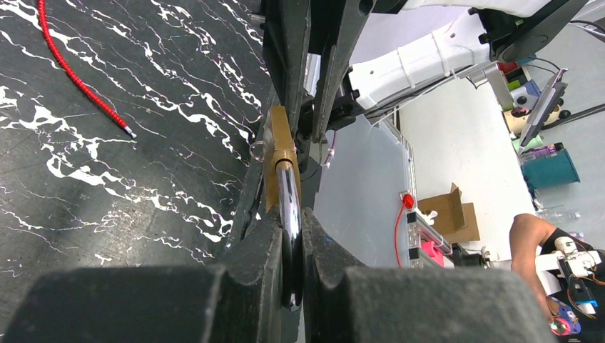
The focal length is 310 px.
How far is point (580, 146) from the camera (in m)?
2.202
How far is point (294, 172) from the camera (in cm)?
13.6
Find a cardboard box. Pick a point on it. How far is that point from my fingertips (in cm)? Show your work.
Where the fingertips would meet: at (291, 211), depth: about 14.9 cm
Cardboard box: at (454, 219), depth: about 207.6 cm
Forward = object depth - fingertip depth = 207.6 - 14.9 = 192.7 cm
Right of the fingertips: about 107.1 cm
Down from the fingertips: about 28.8 cm
Distance = sqrt(forward^2 + right^2 + down^2) = sqrt(192.7^2 + 107.1^2 + 28.8^2) = 222.3 cm
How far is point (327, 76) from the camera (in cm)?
18.3
